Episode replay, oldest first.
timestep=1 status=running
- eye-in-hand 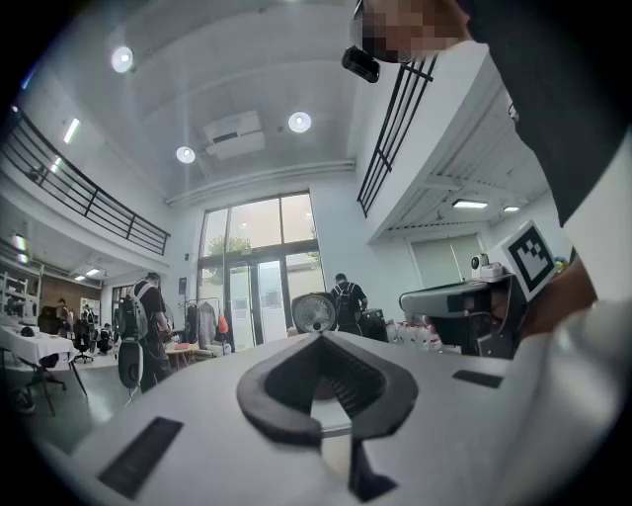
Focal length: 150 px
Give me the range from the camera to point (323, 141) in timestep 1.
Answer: 3.48 metres
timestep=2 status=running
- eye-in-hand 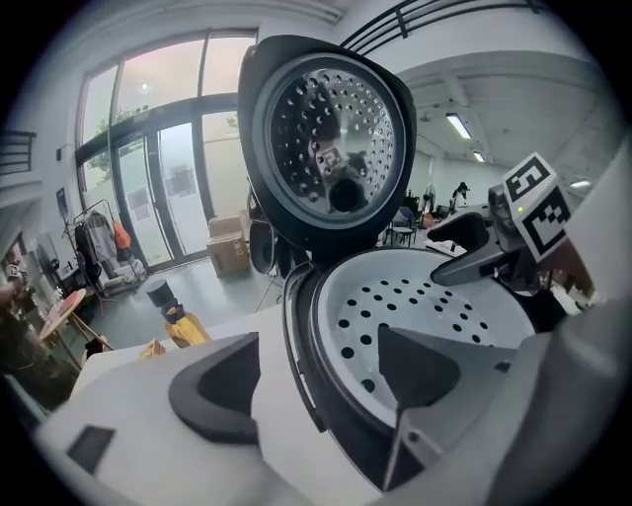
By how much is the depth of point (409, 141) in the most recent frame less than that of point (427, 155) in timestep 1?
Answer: 1.09 metres
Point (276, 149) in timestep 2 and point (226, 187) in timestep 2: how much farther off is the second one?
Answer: 1.98 metres
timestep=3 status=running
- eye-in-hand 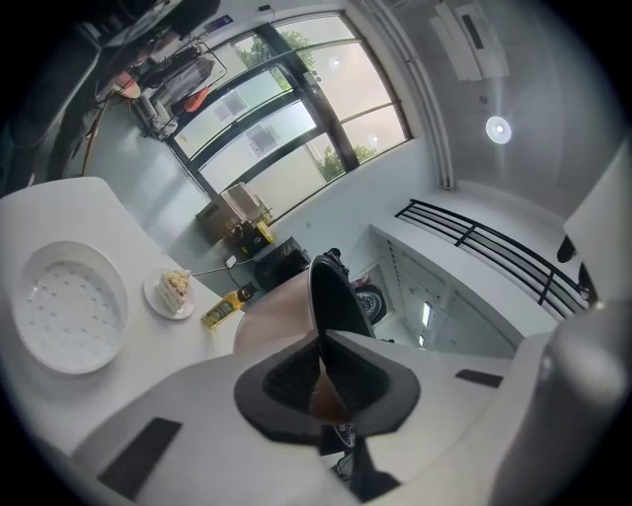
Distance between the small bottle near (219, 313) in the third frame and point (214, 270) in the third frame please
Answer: 1.42 metres
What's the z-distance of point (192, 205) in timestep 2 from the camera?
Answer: 1.94 metres
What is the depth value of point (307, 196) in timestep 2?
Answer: 0.17 metres
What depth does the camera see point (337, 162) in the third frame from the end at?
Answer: 3.84 metres
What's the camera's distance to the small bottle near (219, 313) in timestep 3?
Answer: 0.38 metres
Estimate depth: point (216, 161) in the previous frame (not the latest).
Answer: 1.87 metres
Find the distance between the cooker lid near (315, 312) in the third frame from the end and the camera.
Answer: 0.84 metres
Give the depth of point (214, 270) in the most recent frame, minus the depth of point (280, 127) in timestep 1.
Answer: -1.52 metres
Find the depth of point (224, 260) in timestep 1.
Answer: 3.63 metres
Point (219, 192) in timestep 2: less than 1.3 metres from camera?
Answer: no
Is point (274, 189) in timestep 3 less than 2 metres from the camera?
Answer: no
